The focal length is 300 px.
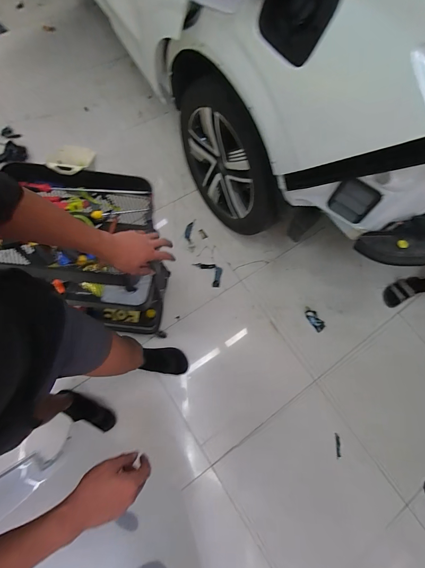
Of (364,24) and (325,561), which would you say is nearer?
(364,24)

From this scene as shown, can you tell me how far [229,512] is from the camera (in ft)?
4.822

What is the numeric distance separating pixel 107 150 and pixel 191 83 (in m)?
0.878

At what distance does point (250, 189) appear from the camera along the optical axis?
129.3 centimetres

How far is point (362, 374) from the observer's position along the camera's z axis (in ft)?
5.159

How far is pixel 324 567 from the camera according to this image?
1.301 m

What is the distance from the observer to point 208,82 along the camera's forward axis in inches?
45.76

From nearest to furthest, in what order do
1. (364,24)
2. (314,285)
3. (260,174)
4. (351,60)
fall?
1. (364,24)
2. (351,60)
3. (260,174)
4. (314,285)

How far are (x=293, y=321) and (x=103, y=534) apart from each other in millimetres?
1152

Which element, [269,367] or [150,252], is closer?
[150,252]

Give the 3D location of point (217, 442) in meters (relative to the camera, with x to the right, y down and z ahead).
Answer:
(0.021, 0.682, 1.316)

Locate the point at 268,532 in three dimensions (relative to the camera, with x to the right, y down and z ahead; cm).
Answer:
(25.6, 112.8, 140.0)

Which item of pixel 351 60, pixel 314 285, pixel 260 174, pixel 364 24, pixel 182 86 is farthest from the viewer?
pixel 314 285

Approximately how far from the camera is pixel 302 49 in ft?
2.297

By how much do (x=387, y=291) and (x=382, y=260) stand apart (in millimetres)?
833

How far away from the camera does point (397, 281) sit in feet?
5.256

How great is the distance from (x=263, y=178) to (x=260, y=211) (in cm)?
17.4

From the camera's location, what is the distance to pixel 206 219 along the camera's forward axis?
5.462ft

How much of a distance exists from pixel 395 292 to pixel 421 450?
2.448ft

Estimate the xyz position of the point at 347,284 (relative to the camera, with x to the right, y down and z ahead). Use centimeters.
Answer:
(70.6, -0.2, 155.9)

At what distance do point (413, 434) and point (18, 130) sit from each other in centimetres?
275.2

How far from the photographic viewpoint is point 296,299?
5.056ft

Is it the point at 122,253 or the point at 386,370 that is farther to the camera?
the point at 386,370
